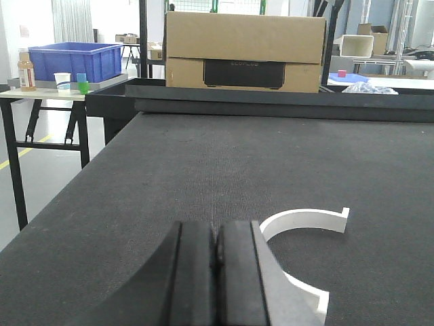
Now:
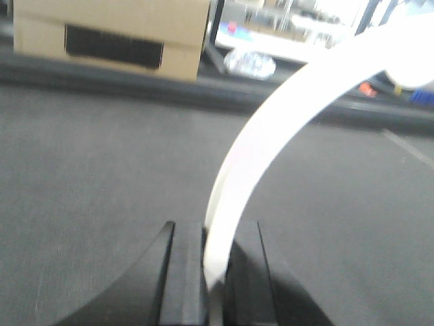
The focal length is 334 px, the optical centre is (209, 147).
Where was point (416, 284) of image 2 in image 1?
out of view
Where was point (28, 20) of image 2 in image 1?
[176, 60]
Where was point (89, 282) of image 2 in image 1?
[253, 212]
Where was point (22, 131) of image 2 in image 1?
[177, 135]
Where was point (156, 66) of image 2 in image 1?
[279, 86]
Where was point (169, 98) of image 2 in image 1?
[293, 112]
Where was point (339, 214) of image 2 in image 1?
out of view
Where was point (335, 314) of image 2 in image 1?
out of view
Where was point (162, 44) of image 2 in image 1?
[283, 63]
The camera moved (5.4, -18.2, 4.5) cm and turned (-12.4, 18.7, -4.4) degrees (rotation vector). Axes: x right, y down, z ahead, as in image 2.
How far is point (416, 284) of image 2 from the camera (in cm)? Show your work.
In image 1: out of view, so can't triangulate
Depth ≈ 56.8 cm
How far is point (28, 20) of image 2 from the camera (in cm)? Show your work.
In image 1: (176, 60)
Lens distortion: small
With the camera's turn undone = (176, 60) rotated by (12.4, -18.7, 4.4) degrees = (60, -44)
Disparity in y = -44 - 20 = -64 px
Pixels from centre = -44 - 147 = -191 px
Depth = (focal length · move down - pixels from centre · move ahead) / disparity = (334 · (-18.2) - (-191) · 4.5) / (-64) = (-6078.8 - (-859.5)) / (-64) = -5219.3 / (-64) = 81.6 cm
